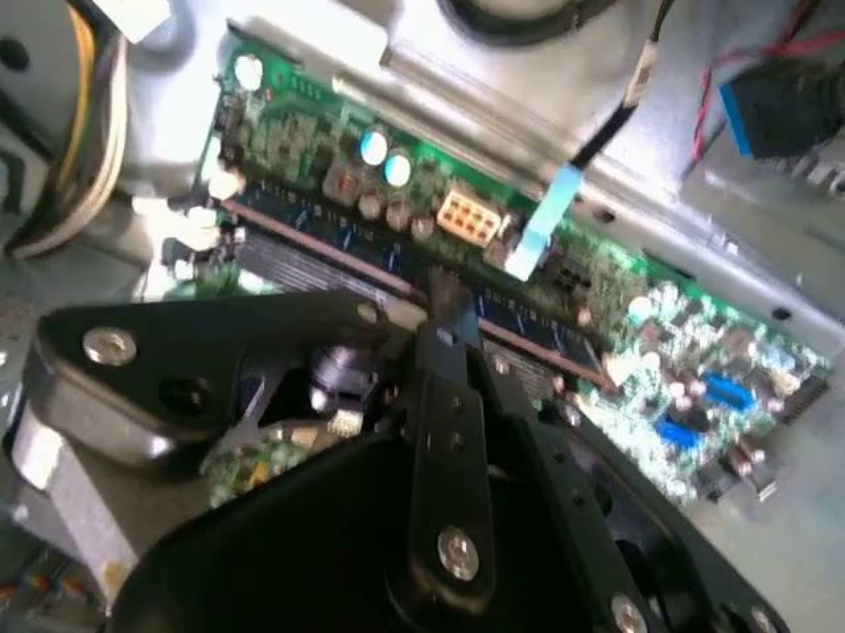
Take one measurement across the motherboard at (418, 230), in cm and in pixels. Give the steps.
Physical size ≈ 24.2 cm
Edge pixels: (217, 109), (762, 437)
Apparent size = √((762 − 217)² + (437 − 109)²) = 636 px
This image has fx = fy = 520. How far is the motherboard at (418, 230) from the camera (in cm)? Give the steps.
Depth = focal length × physical size ÷ apparent size = 520 × 24.2 ÷ 636 = 19.8 cm
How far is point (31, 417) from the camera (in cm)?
6.7
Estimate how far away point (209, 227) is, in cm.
16.7
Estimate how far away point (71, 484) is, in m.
0.065
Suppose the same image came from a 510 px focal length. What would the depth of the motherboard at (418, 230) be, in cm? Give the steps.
Depth = focal length × physical size ÷ apparent size = 510 × 24.2 ÷ 636 = 19.4 cm
